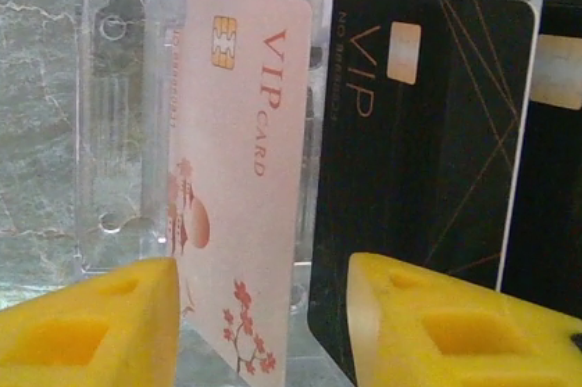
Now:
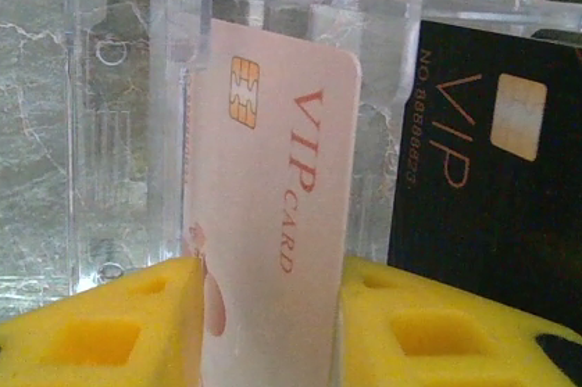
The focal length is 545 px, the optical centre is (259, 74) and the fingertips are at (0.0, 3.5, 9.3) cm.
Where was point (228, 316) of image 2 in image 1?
[211, 227]
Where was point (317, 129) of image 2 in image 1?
[281, 60]
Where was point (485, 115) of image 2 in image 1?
[383, 56]
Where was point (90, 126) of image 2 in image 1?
[100, 93]
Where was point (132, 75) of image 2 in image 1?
[135, 50]
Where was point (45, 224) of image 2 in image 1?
[62, 178]
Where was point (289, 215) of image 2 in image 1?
[261, 130]
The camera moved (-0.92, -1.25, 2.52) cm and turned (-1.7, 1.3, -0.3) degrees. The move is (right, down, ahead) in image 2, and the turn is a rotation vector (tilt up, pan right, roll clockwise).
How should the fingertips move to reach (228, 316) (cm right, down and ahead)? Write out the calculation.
Same point in image 1: (211, 227)
Lens distortion: small
Corrected for the turn = (211, 227) rotated by (1.7, -1.3, 0.3) degrees = (198, 210)
Shift in y = 210 - 316 = -106 px
Pixels from centre = 210 - 74 = 136 px
Depth = (focal length * move down - pixels from centre * move ahead) / shift = (545 * (-1.25) - 136 * 2.52) / (-106) = (-681.25 - 342.72) / (-106) = -1023.97 / (-106) = 9.7 cm
Right of the camera = (x - centre x) * depth / focal length = (228 - 259) * 9.7 / 545 = -0.6 cm
Down from the camera = (y - centre y) * depth / focal length = (316 - 74) * 9.7 / 545 = 4.3 cm
From the fingertips = (right, down, depth) - fingertips = (-0.6, 4.3, 9.7) - (0.0, 3.5, 9.3) = (-0.6, 0.8, 0.4) cm
Is that point where the fingertips would close? yes
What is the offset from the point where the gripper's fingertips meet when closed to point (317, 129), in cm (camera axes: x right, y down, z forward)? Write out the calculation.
Same point in image 1: (281, 60)
Lens distortion: small
Corrected for the turn = (281, 60) rotated by (1.7, -1.3, 0.3) degrees = (269, 44)
Shift in y = 44 - 129 = -85 px
Pixels from centre = 44 - 74 = -30 px
Depth = (focal length * move down - pixels from centre * move ahead) / shift = (545 * (-1.25) - (-30) * 2.52) / (-85) = (-681.25 - (-75.6)) / (-85) = -605.65 / (-85) = 7.1 cm
Right of the camera = (x - centre x) * depth / focal length = (317 - 259) * 7.1 / 545 = 0.8 cm
Down from the camera = (y - centre y) * depth / focal length = (129 - 74) * 7.1 / 545 = 0.7 cm
From the fingertips = (right, down, depth) - fingertips = (0.8, 0.7, 7.1) - (0.0, 3.5, 9.3) = (0.8, -2.8, -2.2) cm
Is that point where the fingertips would close? no
